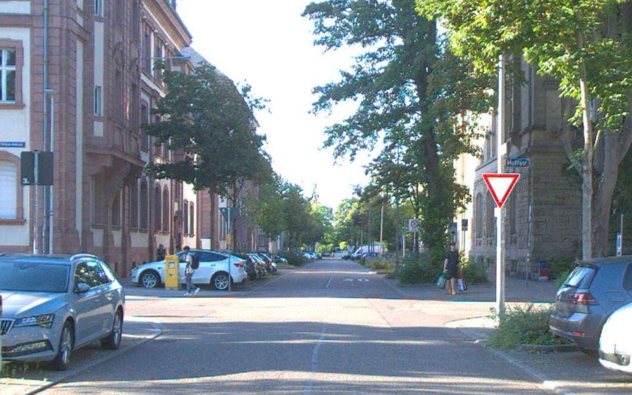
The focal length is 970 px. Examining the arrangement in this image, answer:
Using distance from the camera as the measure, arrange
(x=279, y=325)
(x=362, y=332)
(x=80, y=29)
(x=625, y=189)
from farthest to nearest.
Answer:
(x=80, y=29)
(x=625, y=189)
(x=279, y=325)
(x=362, y=332)

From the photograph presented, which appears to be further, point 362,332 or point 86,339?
point 362,332

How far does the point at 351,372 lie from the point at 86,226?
1237 inches

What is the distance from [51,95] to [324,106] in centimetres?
1362

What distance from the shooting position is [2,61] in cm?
3973

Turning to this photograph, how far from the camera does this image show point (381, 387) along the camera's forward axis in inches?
432

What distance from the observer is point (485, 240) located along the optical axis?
210ft

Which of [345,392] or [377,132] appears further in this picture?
[377,132]

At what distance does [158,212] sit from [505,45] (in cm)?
4480

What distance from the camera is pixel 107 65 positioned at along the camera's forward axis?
43061mm

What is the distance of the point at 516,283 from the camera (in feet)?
138

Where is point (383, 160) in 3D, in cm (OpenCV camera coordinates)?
(343, -175, 4890)

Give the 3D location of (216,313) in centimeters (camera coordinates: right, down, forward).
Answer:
(-249, 279, 2463)

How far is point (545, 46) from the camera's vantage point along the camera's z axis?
59.8 ft

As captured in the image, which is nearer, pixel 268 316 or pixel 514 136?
pixel 268 316

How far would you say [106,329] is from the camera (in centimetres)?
1534

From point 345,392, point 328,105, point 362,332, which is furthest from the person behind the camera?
point 328,105

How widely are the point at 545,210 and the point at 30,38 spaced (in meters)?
23.8

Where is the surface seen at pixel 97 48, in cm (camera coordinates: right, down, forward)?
(-928, -606, 4284)

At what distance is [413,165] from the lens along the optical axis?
2174 inches

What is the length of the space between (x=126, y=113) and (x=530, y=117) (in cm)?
1919

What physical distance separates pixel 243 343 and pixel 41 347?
4.45m

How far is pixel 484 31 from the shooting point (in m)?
17.2
